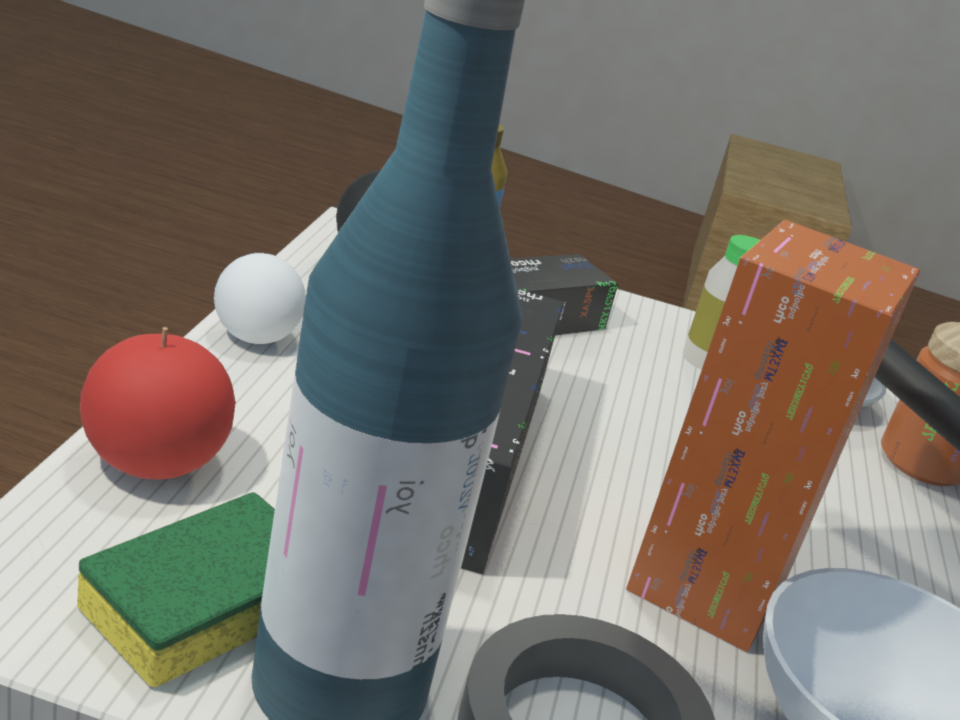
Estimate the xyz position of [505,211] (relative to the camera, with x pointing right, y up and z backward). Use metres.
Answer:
(0.076, 0.443, -3.330)

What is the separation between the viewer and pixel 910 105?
3.30m

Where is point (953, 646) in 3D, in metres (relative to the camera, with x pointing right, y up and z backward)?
(0.226, -0.137, -0.534)

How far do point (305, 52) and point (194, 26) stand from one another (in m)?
0.47

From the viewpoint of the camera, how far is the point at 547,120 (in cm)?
375.0

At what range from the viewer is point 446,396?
0.37 meters

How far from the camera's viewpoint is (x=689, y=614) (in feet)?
1.83

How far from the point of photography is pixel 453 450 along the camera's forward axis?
0.39 meters

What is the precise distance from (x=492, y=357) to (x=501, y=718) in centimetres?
16.2

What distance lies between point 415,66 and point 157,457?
0.27 metres

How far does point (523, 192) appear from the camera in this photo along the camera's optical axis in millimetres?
3506

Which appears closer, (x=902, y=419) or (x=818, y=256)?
(x=818, y=256)

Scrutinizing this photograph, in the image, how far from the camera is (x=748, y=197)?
269.7 centimetres

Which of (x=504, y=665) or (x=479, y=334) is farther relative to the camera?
(x=504, y=665)

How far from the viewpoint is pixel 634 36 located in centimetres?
353.4

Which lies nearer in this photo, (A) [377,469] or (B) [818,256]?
(A) [377,469]

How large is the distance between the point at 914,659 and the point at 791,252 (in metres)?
0.21
